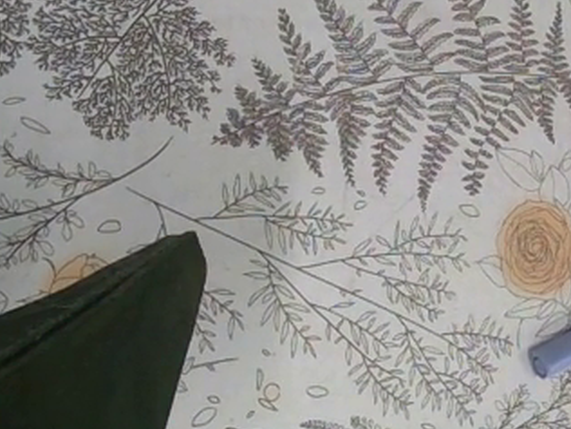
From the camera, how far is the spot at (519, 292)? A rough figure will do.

roughly 31 cm

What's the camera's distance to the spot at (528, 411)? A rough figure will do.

roughly 31 cm

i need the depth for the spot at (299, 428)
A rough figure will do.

roughly 28 cm

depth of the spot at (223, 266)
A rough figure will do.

roughly 28 cm

